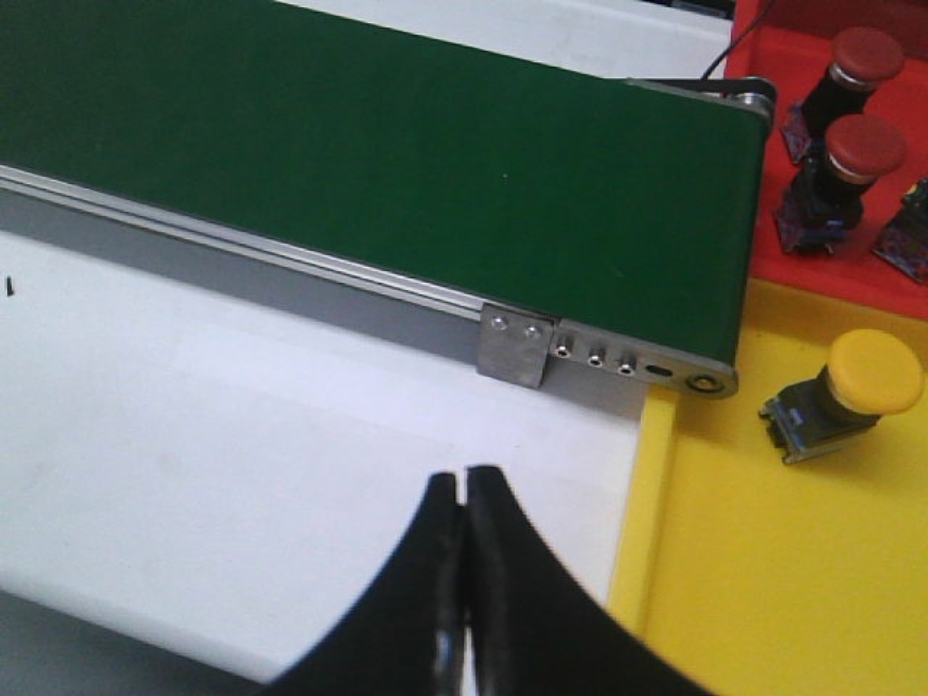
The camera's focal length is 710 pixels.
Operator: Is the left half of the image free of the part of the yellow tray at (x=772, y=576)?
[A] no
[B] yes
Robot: B
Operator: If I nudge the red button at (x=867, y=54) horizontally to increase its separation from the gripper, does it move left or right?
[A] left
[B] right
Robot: B
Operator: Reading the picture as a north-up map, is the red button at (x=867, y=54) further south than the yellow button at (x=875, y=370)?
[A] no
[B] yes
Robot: A
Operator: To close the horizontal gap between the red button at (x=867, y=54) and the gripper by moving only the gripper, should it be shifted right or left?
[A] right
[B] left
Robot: A
